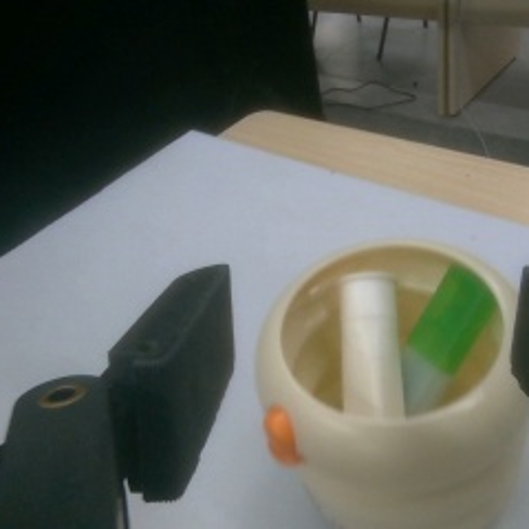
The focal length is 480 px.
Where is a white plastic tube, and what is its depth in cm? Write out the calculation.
Location: (371, 366)
Endpoints: (342, 347), (397, 343)
Apparent size = √((397 - 342)² + (347 - 343)²) = 55 px
True size ≈ 2.1 cm
Depth = focal length · true size / apparent size = 480 · 2.1 / 55 = 18.3 cm
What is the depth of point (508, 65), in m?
1.996
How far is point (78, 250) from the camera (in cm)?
40.0
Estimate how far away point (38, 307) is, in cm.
35.6
